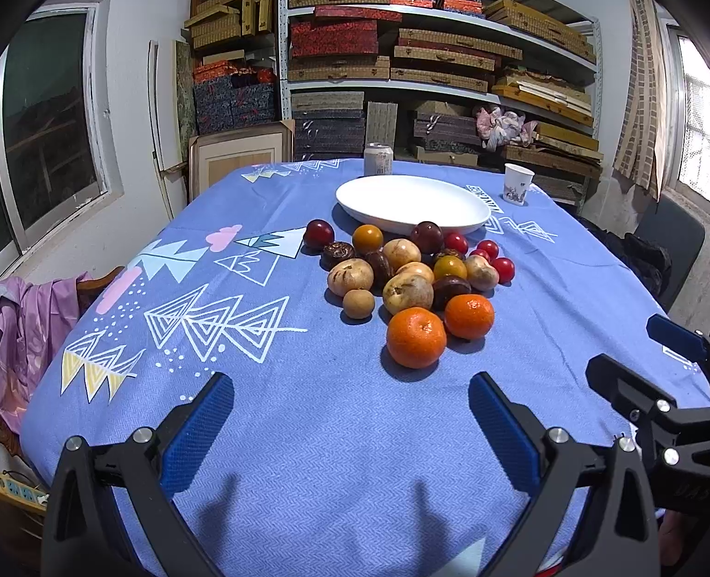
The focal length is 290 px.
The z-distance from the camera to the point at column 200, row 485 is 5.1in.
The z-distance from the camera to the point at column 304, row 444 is 6.5in.
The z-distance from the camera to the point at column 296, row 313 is 10.7in.
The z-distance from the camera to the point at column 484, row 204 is 17.4in.
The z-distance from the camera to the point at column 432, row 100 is 51.4in.
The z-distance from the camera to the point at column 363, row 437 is 6.7in.
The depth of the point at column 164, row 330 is 9.5in.
